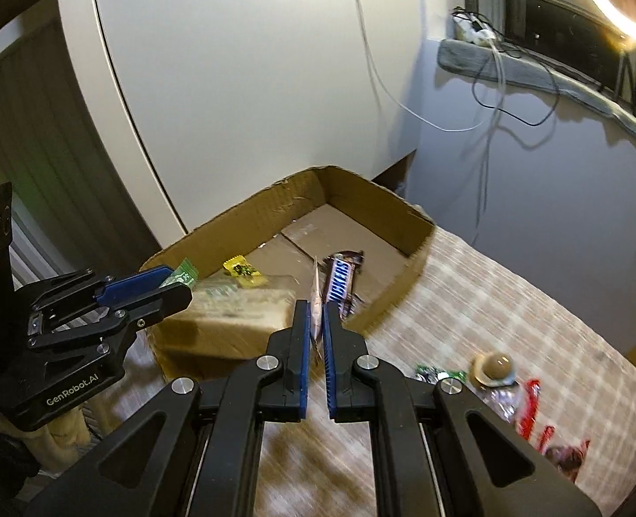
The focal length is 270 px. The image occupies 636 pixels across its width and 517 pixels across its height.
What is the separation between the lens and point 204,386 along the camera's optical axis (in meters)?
0.07

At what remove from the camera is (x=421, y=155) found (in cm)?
69.2

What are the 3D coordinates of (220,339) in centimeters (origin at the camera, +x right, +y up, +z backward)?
(-6.9, -5.8, -17.8)

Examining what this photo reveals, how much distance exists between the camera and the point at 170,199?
0.984 ft

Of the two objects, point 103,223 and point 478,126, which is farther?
point 478,126

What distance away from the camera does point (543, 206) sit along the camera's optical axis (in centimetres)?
46.9

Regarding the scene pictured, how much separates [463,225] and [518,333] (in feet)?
1.90

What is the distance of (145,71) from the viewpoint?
188 mm

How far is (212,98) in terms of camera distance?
0.27 meters

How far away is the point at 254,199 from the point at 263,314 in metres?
0.15

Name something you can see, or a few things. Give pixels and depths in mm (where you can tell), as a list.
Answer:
- thin pink packet [316, 297]
- checked tablecloth [487, 315]: 230 mm

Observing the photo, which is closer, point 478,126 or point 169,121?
point 169,121

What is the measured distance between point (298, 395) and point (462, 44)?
679 millimetres

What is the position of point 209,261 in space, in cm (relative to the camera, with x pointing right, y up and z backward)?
(-12.0, -0.5, -28.4)

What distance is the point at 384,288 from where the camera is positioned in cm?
19.6

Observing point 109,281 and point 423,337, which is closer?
point 109,281

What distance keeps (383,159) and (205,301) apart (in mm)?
538

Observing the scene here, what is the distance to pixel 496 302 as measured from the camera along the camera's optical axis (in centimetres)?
23.7
